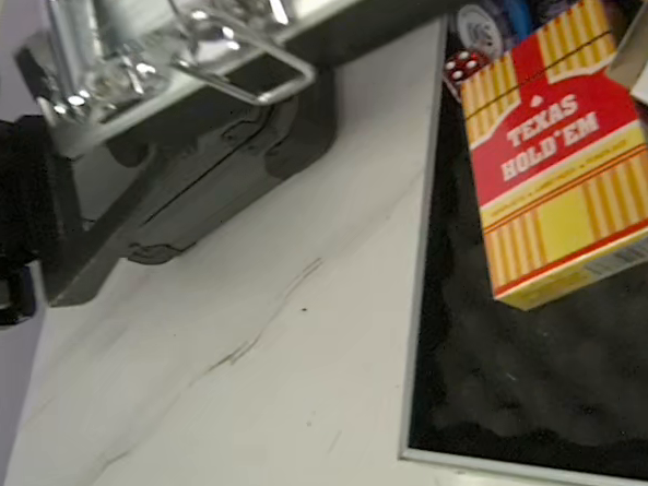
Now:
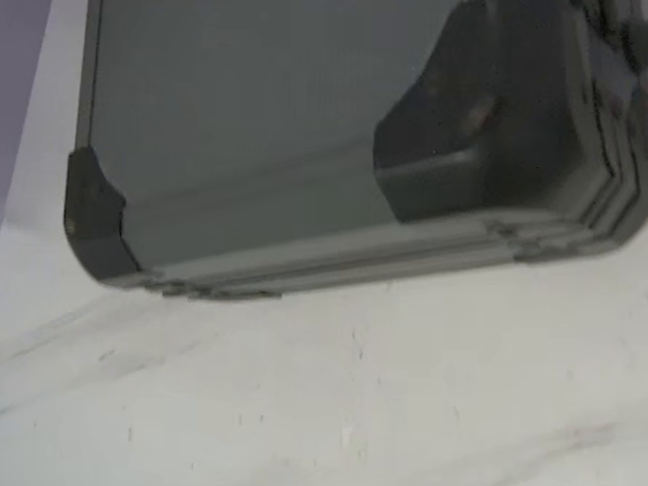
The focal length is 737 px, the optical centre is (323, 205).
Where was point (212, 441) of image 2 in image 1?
[151, 361]
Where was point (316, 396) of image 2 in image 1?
[200, 307]
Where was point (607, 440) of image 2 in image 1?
[317, 263]
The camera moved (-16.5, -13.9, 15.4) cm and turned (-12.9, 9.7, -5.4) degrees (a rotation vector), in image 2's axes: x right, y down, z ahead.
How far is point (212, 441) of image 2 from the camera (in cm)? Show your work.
In image 1: (151, 361)
Lens distortion: small, but non-square pixels can throw off triangulation
Estimated depth: about 36.3 cm
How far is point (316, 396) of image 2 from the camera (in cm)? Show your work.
In image 1: (200, 307)
Lens distortion: small, but non-square pixels can throw off triangulation
Estimated depth: about 32.7 cm
